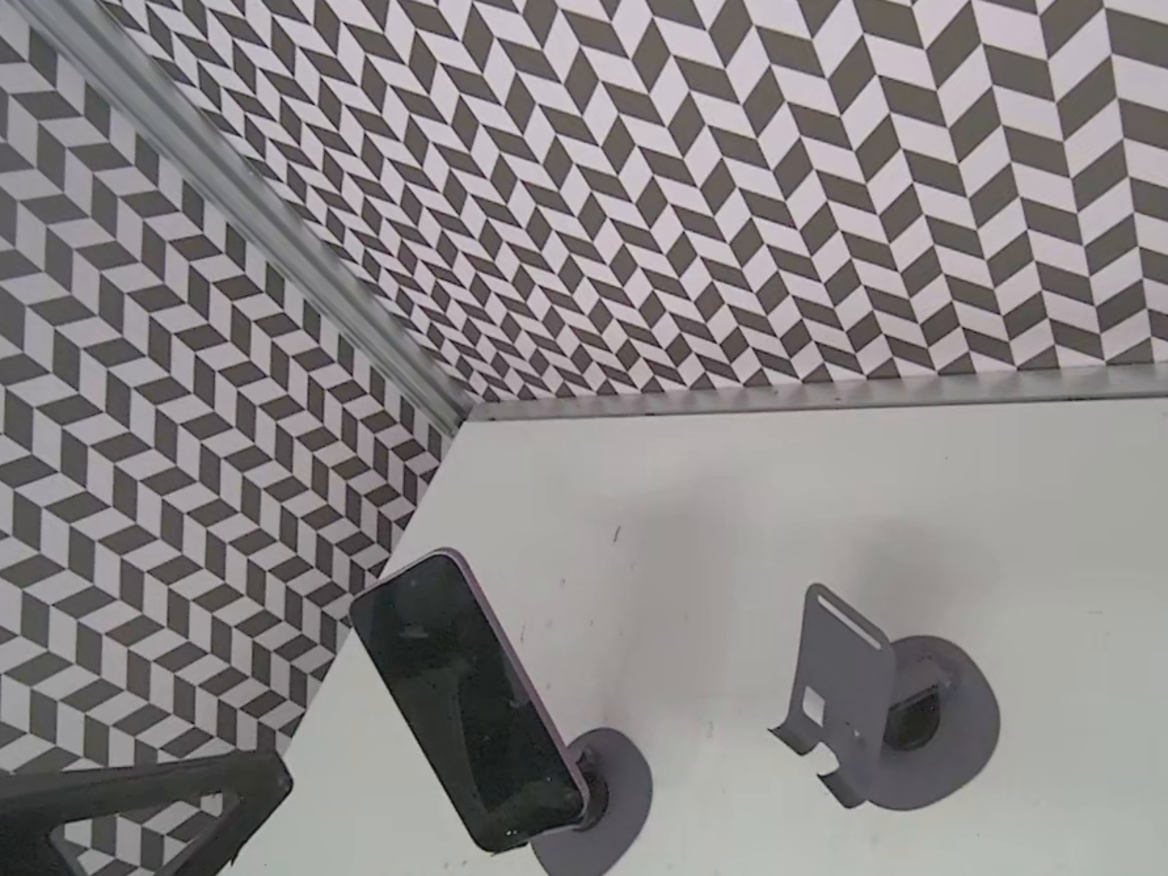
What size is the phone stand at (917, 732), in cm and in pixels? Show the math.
Real size ≈ 9.7 cm
Opposite edges: (796, 678), (986, 763)
Size in the image = √((986 - 796)² + (763 - 678)²) = 208 px
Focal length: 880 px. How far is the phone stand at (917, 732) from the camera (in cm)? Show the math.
Distance from the camera = focal length × real size / size in the image = 880 × 9.7 / 208 = 41.0 cm
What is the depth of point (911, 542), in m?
0.497
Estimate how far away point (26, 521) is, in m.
0.629
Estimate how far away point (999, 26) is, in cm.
37.1
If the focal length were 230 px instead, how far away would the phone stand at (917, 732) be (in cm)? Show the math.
Distance from the camera = focal length × real size / size in the image = 230 × 9.7 / 208 = 10.7 cm
